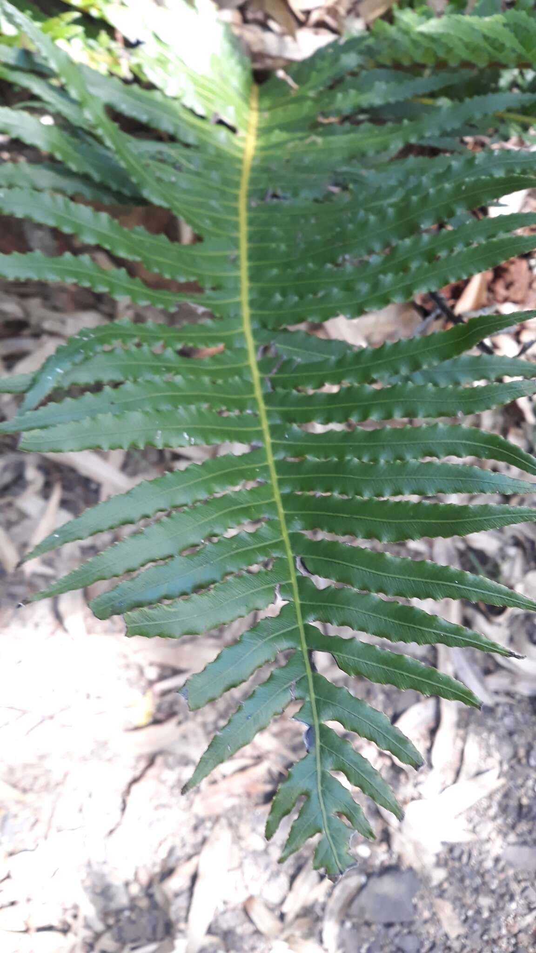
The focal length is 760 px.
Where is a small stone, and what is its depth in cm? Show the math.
Location: (387, 898)
Endpoints: (352, 916), (418, 882)
Apparent size = sqrt((418 - 352)**2 + (916 - 882)**2) = 74 px
Actual size ~ 4.5 cm
Depth = focal length * actual size / apparent size = 760 * 4.5 / 74 = 46.2 cm
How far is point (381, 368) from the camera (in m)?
0.36
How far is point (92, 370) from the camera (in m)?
0.36
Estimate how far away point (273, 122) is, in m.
0.51
